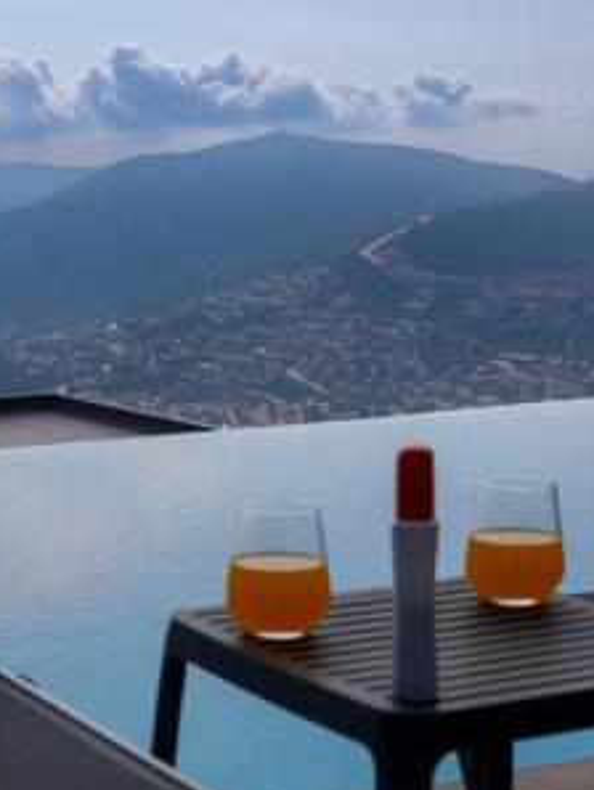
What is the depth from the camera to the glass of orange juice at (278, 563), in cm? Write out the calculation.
Opposite edges: (278, 503), (278, 641)
Real size across the view ≈ 11.3 cm
Size in pixels = 641 - 503 = 138 px
Focal length ≈ 1780 px
Depth = focal length * real size / size in pixels = 1780 * 11.3 / 138 = 145.8 cm
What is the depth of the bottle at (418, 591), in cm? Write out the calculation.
Opposite edges: (415, 444), (415, 706)
Real size across the view ≈ 18.5 cm
Size in pixels = 706 - 444 = 262 px
Depth = focal length * real size / size in pixels = 1780 * 18.5 / 262 = 125.7 cm
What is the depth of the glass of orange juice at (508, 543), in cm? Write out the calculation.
Opposite edges: (514, 477), (514, 608)
Real size across the view ≈ 11.4 cm
Size in pixels = 608 - 477 = 131 px
Depth = focal length * real size / size in pixels = 1780 * 11.4 / 131 = 154.9 cm
